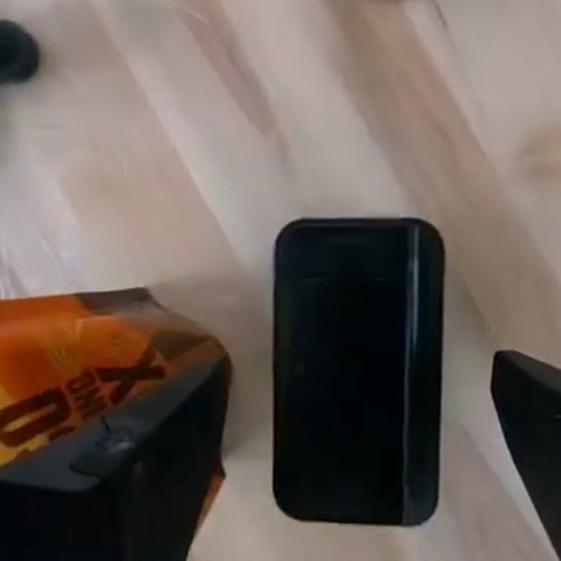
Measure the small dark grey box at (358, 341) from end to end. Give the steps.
Real size ≈ 5.6 cm
Endpoints: (358, 218), (358, 522)
Apparent size = 522 - 218 = 304 px
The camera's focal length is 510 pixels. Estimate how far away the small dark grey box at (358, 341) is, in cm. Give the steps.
Depth = focal length · real size / apparent size = 510 · 5.6 / 304 = 9.4 cm
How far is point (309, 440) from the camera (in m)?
0.093
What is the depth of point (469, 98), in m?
0.166
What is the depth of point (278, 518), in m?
0.179
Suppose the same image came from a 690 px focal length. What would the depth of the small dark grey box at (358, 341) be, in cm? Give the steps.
Depth = focal length · real size / apparent size = 690 · 5.6 / 304 = 12.7 cm
